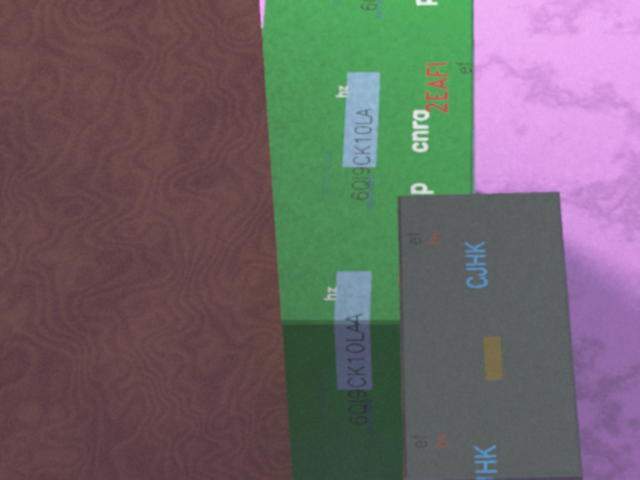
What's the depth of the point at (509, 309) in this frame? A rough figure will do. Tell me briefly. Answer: Roughly 0.68 m.
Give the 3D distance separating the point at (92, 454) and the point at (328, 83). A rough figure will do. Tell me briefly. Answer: Close to 0.22 m.
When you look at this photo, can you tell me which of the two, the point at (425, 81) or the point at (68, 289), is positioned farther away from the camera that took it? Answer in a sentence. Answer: It would be the point at (425, 81).
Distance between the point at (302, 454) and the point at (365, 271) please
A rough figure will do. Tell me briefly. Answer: About 0.06 m, straight-line.
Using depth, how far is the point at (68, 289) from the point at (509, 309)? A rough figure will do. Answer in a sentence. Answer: My estimate is 0.11 m.
